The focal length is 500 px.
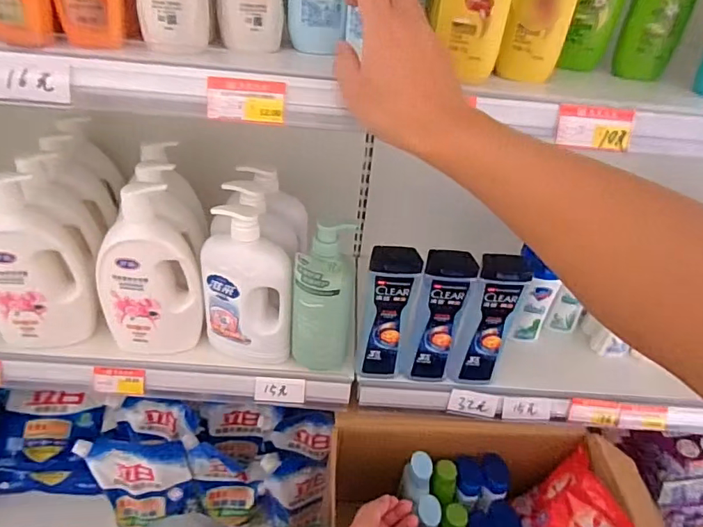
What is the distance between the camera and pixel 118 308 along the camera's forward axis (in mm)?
669

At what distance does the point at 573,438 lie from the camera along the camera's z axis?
28.20 inches

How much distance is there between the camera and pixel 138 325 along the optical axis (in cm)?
68.1

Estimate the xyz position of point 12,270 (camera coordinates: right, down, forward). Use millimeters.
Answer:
(-430, 8, 628)

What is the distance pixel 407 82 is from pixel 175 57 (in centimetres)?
24.8

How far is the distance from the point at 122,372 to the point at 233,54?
1.515 ft

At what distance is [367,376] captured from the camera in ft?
2.34

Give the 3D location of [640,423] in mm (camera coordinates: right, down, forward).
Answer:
(406, 225, 696)

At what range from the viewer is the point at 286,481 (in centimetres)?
88.1

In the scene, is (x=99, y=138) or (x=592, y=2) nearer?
(x=592, y=2)

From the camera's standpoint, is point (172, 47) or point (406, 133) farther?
point (172, 47)

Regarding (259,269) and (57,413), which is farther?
(57,413)

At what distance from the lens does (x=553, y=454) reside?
72.0 cm

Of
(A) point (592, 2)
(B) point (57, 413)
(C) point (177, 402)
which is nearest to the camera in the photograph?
(A) point (592, 2)

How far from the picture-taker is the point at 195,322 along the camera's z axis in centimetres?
70.7

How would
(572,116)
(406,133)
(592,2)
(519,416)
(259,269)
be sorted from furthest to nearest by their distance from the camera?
(519,416) → (259,269) → (592,2) → (572,116) → (406,133)

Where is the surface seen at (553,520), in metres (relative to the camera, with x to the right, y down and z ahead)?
(0.271, 0.344, 0.664)

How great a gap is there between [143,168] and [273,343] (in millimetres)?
288

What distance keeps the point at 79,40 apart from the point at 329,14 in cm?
23.2

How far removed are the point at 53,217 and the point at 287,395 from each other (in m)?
0.39

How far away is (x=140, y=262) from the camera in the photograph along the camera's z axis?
62.9 cm

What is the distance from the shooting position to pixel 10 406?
1040mm

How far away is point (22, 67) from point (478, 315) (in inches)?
21.78
